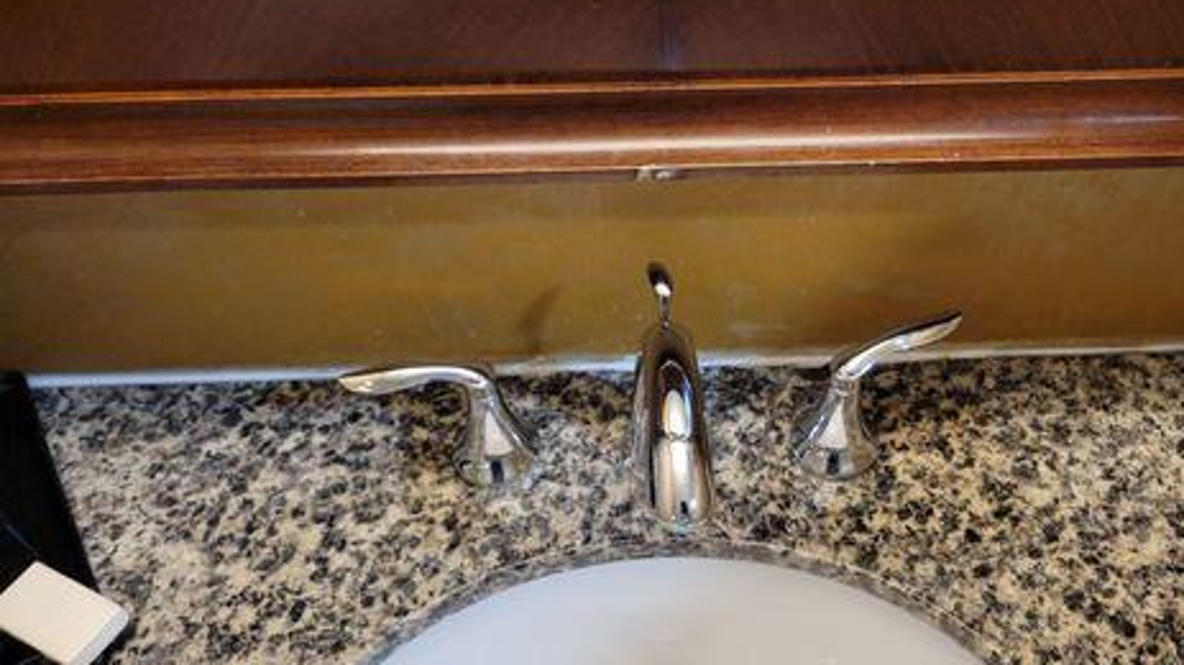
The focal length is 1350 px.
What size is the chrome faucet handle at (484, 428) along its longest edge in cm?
11.4 cm
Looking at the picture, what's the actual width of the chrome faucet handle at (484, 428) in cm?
5.8 cm
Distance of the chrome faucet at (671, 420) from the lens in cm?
69.2 cm
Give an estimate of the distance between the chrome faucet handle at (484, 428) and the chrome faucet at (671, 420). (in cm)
14.0 cm
